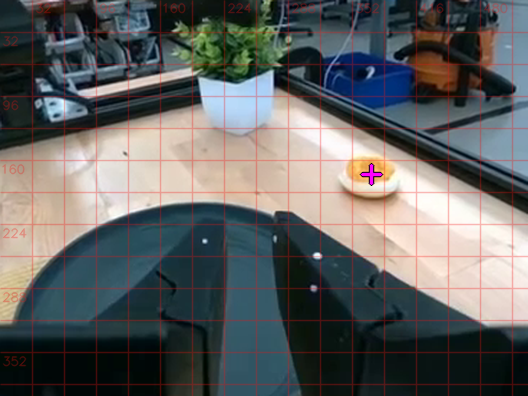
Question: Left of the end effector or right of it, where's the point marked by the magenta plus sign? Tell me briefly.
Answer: Easy: right.

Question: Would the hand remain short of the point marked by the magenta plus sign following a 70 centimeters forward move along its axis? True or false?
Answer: false

